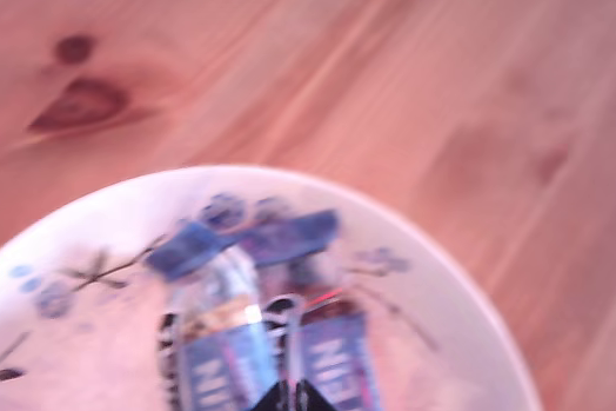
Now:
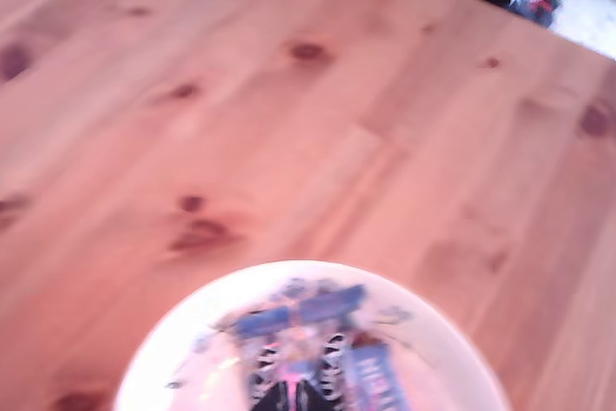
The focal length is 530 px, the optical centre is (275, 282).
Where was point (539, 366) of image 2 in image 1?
[590, 335]
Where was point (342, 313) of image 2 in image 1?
[298, 257]
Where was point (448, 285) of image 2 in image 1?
[470, 202]
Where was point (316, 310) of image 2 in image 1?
[256, 249]
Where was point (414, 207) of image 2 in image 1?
[432, 69]
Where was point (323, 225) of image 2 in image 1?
[286, 96]
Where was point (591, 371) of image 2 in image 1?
out of view
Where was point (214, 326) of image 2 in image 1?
[89, 271]
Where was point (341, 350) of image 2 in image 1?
[287, 326]
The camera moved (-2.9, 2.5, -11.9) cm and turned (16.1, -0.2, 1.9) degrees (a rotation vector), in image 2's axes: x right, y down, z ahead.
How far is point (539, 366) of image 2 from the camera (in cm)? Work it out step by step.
Match in image 1: (590, 335)
Lens distortion: small
Without the rotation = (590, 335) rotated by (-16.1, 0.2, -1.9) degrees = (619, 483)
Shift in y = 483 - 366 = 117 px
Pixels from centre = 483 - 282 = 201 px
Depth = (focal length * move down - pixels from centre * move ahead) / shift = (530 * 2.5 - 201 * (-11.9)) / 117 = (1325 - (-2391.9)) / 117 = 3716.9 / 117 = 31.8 cm
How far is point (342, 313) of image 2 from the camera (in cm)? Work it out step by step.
Match in image 1: (298, 257)
Lens distortion: small
Without the rotation = (298, 257) rotated by (-16.1, 0.2, -1.9) degrees = (302, 407)
Shift in y = 407 - 313 = 94 px
Pixels from centre = 407 - 282 = 125 px
Depth = (focal length * move down - pixels from centre * move ahead) / shift = (530 * 2.5 - 125 * (-11.9)) / 94 = (1325 - (-1487.5)) / 94 = 2812.5 / 94 = 29.9 cm
